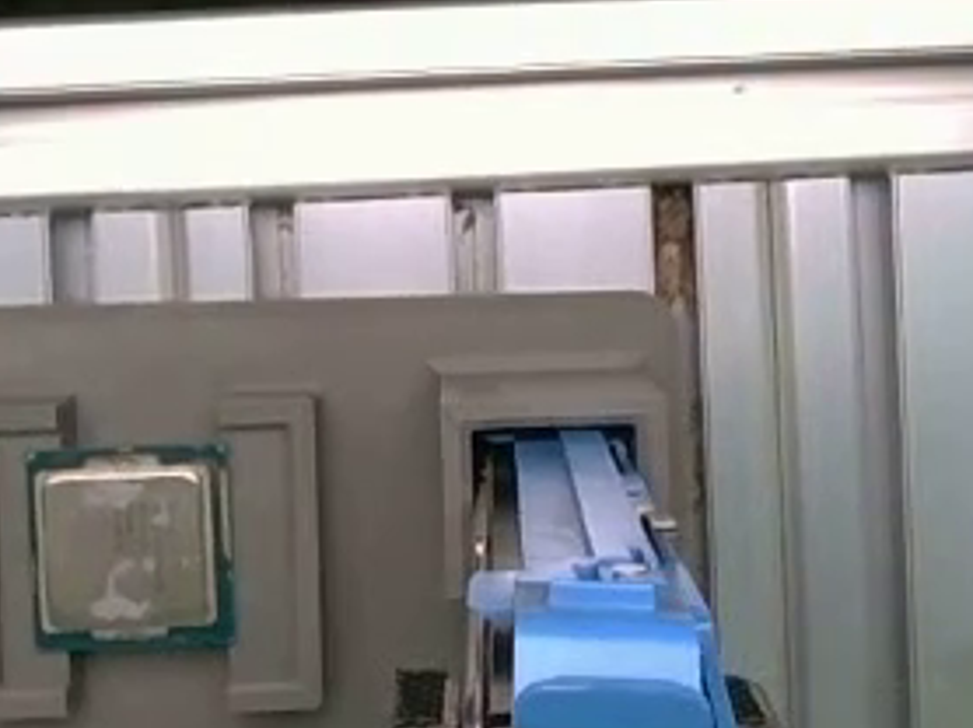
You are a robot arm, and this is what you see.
Input: Hey, the place where the processor chip at x=131, y=547 is: how would the grey holder block at x=271, y=432 have to move to get there, in the camera's left/right, up/down and forward/back?
a: right by 25 millimetres, down by 21 millimetres, back by 5 millimetres
b: left by 25 millimetres, down by 21 millimetres, back by 5 millimetres
c: right by 25 millimetres, up by 21 millimetres, back by 5 millimetres
d: left by 25 millimetres, up by 21 millimetres, back by 5 millimetres
Output: b
Input: Robot gripper fingers open to 20 millimetres: is the processor chip narrow enough to fit between them?
a: No
b: Yes
Output: a
